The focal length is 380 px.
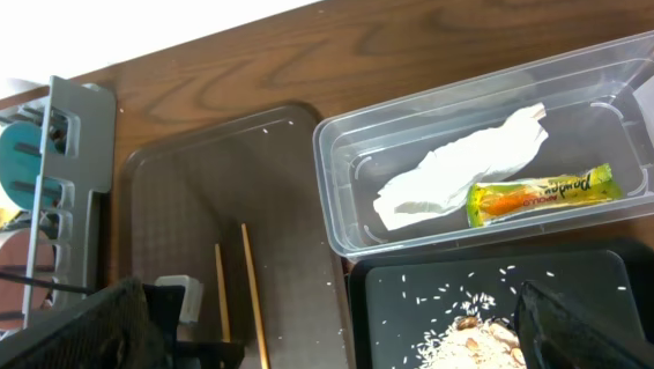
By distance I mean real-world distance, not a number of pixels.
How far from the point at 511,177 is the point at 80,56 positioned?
0.632m

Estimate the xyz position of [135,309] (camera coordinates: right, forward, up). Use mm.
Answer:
(-47, 92, -30)

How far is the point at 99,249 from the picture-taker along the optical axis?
516 mm

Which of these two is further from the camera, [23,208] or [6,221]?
[6,221]

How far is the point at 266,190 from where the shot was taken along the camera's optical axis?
1.538ft

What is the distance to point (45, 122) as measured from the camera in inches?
18.09

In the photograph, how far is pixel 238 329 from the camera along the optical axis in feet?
1.437

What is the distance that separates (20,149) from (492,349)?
0.597 meters

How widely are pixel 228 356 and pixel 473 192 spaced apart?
29.4 centimetres

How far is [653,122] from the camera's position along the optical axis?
13.53 inches

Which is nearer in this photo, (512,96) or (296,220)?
(512,96)

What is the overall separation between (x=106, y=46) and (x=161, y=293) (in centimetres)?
41.7

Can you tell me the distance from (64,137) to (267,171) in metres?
0.279

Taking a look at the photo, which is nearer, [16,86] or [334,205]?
[334,205]

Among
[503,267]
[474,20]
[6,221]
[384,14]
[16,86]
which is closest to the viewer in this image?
[503,267]

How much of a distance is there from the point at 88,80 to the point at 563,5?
68.6 centimetres

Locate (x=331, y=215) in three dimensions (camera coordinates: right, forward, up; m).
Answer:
(0.004, 0.375, -0.031)

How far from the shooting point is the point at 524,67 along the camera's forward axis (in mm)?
350

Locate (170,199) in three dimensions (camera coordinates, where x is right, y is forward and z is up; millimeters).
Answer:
(-211, 504, -20)

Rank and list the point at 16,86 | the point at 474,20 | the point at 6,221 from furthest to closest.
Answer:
the point at 16,86, the point at 6,221, the point at 474,20

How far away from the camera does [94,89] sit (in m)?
0.546

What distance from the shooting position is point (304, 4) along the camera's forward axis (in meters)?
0.521

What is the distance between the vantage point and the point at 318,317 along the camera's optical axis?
16.36 inches
